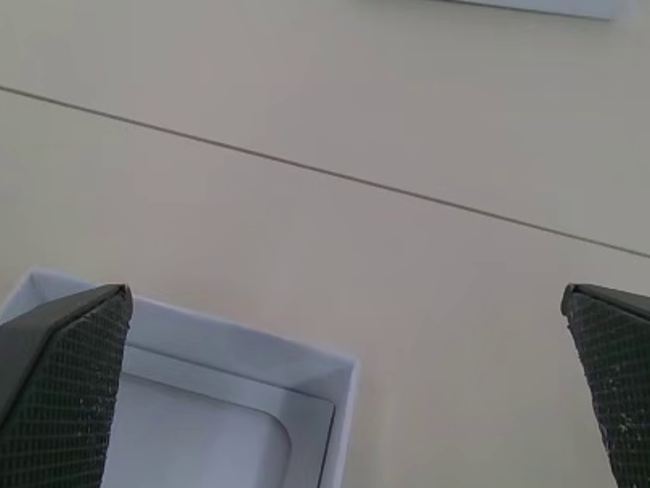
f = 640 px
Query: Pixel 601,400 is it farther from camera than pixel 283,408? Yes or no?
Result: no
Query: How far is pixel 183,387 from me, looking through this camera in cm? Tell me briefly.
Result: It's about 19.0 cm away.
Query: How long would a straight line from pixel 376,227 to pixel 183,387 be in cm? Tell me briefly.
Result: They're about 10.0 cm apart.
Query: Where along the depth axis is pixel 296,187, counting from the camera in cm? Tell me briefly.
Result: Depth: 25.6 cm.
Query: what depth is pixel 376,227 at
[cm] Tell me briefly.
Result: That's 24.9 cm.
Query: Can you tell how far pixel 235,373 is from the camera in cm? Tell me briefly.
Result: About 18.7 cm from the camera.
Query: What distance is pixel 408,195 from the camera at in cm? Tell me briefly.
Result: The camera is 26.5 cm from pixel 408,195.
